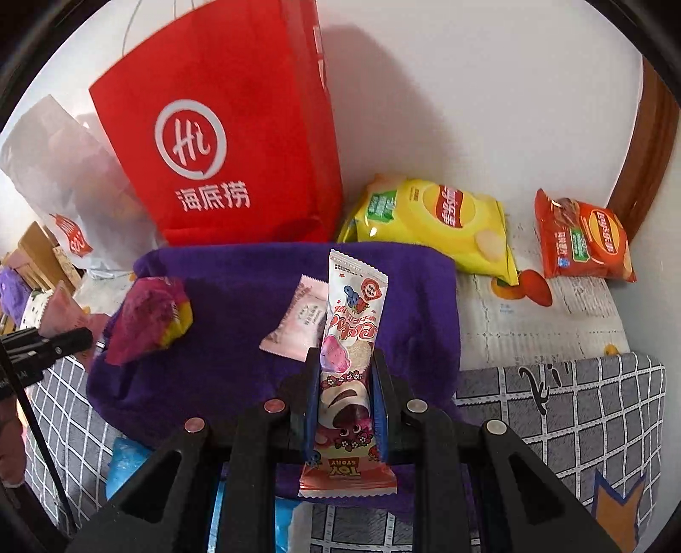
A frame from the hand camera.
Along the viewing direction, how far away is the spot at pixel (130, 311)?
Answer: about 17.0 cm
the depth at the spot at pixel (444, 359)?
Answer: about 16.3 cm
What distance is the spot at pixel (254, 321) from the camera at?
Answer: about 23.0 cm
